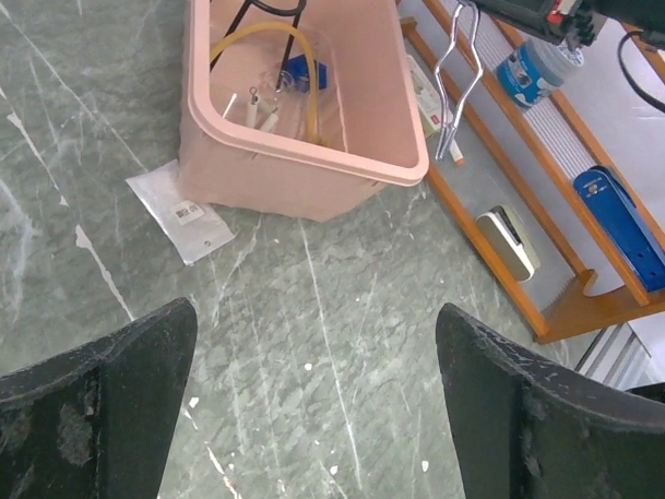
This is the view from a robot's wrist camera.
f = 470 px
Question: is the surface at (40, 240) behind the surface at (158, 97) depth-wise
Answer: Nope.

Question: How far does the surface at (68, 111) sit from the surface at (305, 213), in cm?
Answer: 23.8 cm.

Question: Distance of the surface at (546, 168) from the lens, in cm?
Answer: 51.7 cm.

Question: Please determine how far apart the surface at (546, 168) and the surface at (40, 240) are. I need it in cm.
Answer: 49.7 cm.

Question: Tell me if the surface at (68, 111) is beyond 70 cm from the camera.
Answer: Nope.

